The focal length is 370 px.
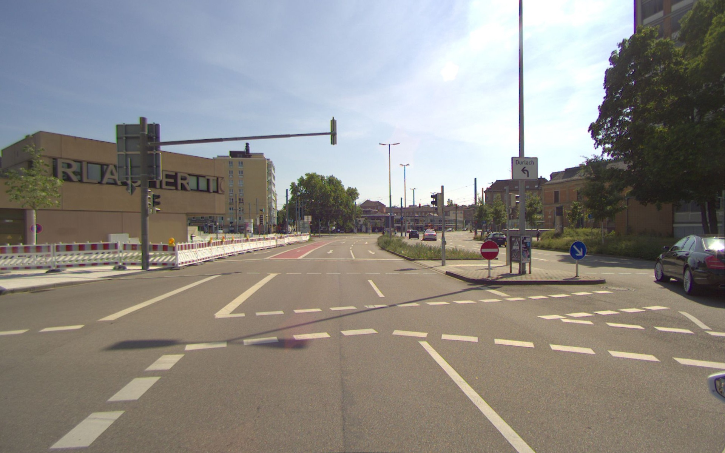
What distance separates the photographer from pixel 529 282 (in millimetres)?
10655

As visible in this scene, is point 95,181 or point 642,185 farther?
point 642,185

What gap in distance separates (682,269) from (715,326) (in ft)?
14.1

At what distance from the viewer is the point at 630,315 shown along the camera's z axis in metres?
6.76

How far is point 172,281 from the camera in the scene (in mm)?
10235

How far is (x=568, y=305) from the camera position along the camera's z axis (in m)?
7.50

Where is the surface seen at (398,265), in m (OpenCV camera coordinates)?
(1.35, 1.41, 14.89)

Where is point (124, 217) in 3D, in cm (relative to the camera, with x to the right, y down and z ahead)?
(-1740, -80, 2690)

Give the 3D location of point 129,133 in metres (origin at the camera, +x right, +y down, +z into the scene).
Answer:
(-10.13, -3.96, 15.97)

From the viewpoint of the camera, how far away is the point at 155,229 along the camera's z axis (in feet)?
94.2

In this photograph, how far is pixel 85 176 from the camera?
24.8 meters

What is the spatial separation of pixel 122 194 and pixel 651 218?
2035 inches

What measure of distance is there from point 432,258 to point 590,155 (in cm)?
1642

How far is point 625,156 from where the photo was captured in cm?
3357

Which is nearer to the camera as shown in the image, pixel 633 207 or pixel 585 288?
pixel 585 288

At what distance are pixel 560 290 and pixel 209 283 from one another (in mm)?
8939

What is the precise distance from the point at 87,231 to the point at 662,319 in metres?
30.2

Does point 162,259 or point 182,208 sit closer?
point 162,259

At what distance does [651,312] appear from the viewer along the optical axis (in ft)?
22.6

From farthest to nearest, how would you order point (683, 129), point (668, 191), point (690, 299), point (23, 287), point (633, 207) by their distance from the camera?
point (633, 207), point (668, 191), point (683, 129), point (23, 287), point (690, 299)

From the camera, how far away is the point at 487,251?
11.7 metres

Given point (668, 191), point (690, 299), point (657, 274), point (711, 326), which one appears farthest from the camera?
point (668, 191)

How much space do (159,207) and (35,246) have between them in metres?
15.2
